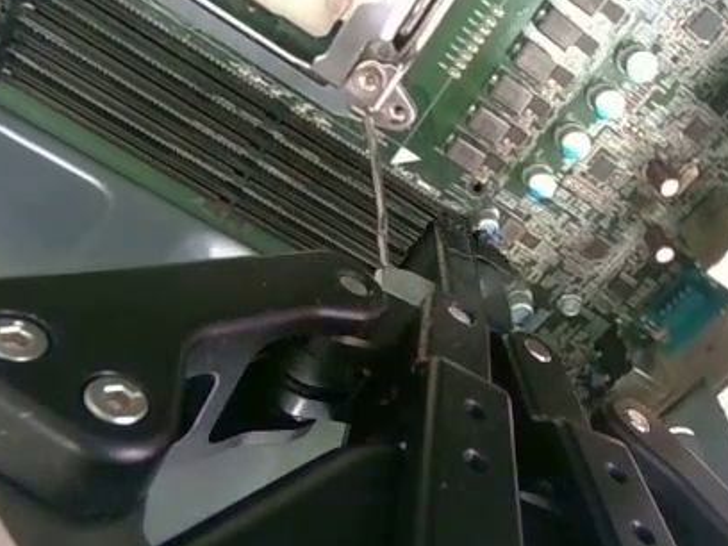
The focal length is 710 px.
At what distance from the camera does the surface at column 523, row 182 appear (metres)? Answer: 0.207
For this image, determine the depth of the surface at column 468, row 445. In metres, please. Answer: 0.083
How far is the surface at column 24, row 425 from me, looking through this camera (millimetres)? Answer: 66
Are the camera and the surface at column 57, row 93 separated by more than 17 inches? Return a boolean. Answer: False
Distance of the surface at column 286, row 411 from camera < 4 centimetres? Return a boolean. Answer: False
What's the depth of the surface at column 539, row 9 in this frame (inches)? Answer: 7.3
